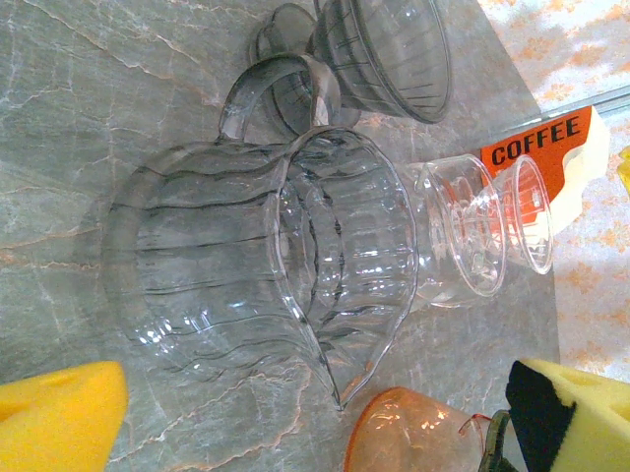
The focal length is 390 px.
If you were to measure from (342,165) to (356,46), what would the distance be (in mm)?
67

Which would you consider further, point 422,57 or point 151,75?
point 422,57

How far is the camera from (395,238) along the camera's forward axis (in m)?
0.159

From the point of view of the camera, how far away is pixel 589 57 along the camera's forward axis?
2.199ft

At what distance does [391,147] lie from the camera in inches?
13.30

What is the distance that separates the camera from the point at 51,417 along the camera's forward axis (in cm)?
7.1

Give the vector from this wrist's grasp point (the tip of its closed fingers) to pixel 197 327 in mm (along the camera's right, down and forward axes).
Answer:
(-40, -3, 40)

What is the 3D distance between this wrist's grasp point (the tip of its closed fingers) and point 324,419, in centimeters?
16.4

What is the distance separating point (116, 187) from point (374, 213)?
112 mm

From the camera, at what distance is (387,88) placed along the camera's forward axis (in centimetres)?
18.5

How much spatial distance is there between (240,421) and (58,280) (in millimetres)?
110

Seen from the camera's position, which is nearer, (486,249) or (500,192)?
(486,249)

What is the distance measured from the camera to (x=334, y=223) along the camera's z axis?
0.619ft

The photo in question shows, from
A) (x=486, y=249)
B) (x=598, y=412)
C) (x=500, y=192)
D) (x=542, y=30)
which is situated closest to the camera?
(x=598, y=412)

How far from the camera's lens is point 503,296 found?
49.0 cm

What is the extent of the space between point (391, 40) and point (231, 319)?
21.0 cm

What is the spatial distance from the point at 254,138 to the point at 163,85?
0.056m

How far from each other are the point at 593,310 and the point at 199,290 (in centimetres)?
78.9

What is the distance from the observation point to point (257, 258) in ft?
0.359

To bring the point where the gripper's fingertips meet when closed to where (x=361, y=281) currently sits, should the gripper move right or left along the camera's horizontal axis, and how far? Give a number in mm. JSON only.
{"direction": "right", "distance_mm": 21}

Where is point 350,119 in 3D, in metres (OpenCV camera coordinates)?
(0.030, -0.085, 0.280)

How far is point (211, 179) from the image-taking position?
13.3cm

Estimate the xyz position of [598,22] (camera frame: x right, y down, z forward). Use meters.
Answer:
(0.454, -0.338, 0.604)

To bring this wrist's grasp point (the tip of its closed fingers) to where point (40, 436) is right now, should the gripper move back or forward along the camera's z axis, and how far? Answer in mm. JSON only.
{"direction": "back", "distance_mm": 25}

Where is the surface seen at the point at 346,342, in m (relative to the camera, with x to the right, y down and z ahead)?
(0.013, 0.039, 0.144)

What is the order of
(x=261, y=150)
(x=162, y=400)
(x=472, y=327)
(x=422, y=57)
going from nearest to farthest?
(x=261, y=150) → (x=162, y=400) → (x=422, y=57) → (x=472, y=327)

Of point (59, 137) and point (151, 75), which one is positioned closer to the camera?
point (59, 137)
